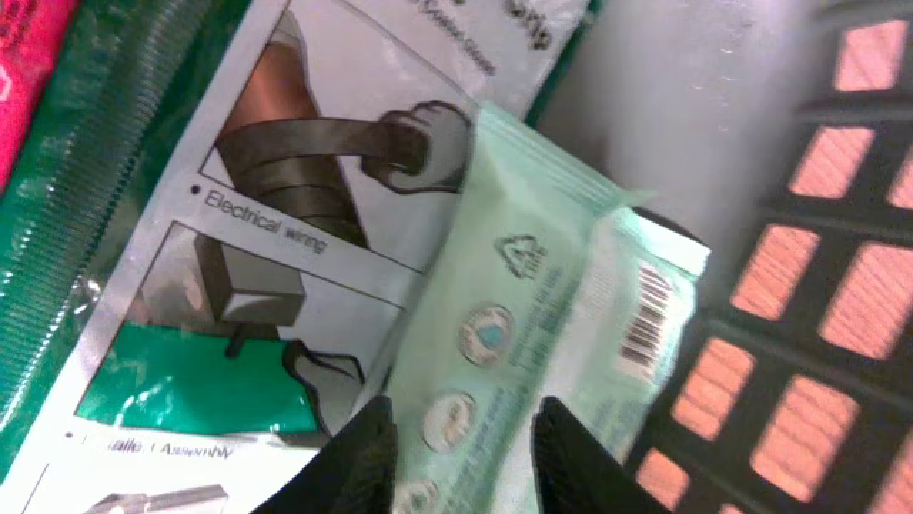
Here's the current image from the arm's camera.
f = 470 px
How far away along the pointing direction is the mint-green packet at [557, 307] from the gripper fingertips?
Approx. 1.3 centimetres.
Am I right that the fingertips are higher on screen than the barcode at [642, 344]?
No.
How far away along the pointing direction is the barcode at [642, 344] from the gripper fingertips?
Approx. 2.2 centimetres.
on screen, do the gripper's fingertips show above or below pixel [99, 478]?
Above.
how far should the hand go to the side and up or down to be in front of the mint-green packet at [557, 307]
Right by 2.2 centimetres / up by 1.9 centimetres.
